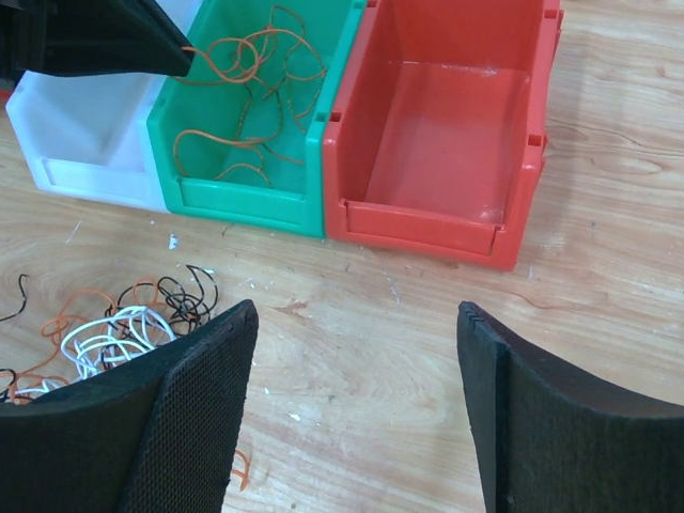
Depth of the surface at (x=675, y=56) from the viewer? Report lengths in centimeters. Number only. 31.5
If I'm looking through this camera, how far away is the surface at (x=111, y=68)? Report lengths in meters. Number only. 0.265
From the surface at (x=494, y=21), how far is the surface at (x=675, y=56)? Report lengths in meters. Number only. 0.141
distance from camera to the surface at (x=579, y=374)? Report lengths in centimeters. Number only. 8.5
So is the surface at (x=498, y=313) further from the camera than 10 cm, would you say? yep
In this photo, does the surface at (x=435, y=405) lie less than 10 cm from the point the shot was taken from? nope
